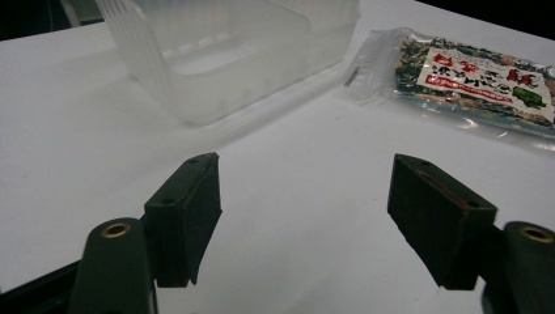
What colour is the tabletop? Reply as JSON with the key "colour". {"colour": "white"}
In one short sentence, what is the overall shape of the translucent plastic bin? It is roughly rectangular, like an open box.
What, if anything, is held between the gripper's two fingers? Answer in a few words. Nothing, it's empty.
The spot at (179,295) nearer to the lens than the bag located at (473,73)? Yes.
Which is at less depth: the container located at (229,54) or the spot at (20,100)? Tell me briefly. Should be the spot at (20,100).
